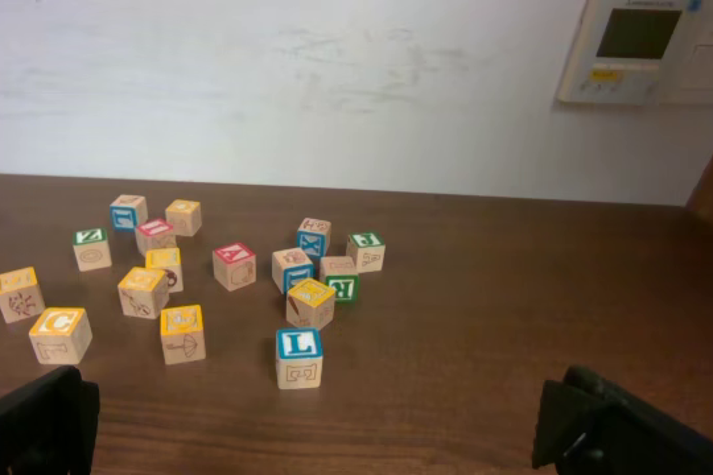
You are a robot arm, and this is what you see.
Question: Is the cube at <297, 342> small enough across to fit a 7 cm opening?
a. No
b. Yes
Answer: b.

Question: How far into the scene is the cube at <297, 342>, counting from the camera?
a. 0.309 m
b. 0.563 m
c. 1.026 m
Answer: a.

